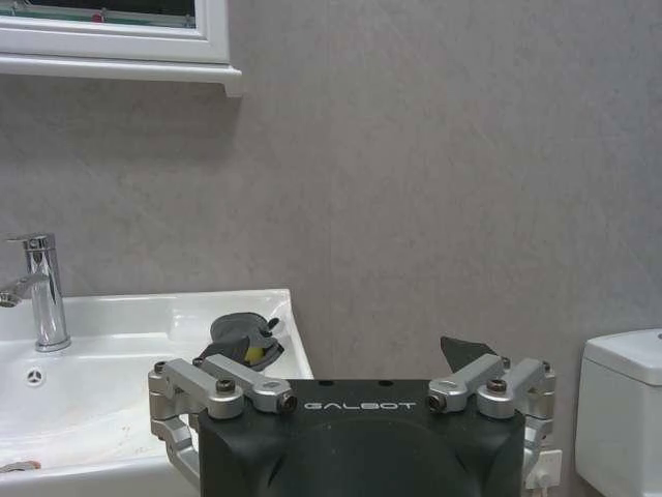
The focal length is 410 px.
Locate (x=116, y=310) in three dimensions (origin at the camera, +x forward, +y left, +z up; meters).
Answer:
(0.725, 0.378, -0.106)

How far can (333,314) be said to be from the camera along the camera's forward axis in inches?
32.98

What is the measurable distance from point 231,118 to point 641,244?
0.963 metres

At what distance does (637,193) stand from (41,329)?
124.4 centimetres

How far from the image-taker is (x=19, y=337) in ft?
2.287

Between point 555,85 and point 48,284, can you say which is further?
point 555,85

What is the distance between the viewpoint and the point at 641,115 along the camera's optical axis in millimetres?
892

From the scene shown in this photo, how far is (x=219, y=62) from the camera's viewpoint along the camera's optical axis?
24.95 inches

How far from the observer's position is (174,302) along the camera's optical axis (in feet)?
2.437

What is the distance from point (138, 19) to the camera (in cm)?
63.9

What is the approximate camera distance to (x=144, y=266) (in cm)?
75.5

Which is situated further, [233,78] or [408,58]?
[408,58]

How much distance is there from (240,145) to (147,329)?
1.258ft

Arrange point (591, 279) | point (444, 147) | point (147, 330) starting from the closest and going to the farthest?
point (147, 330), point (444, 147), point (591, 279)

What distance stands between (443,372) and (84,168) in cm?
83.1

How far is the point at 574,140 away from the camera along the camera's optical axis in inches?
34.36

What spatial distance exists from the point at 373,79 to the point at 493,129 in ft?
0.912

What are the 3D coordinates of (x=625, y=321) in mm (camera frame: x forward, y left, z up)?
(939, -714, -165)

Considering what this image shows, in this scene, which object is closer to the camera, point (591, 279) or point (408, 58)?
point (408, 58)

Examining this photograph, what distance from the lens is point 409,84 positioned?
79.8 centimetres

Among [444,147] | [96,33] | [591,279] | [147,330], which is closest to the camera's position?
[96,33]

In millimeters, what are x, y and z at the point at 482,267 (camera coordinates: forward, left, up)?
(875, -345, -34)

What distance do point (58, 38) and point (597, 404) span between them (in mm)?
1231
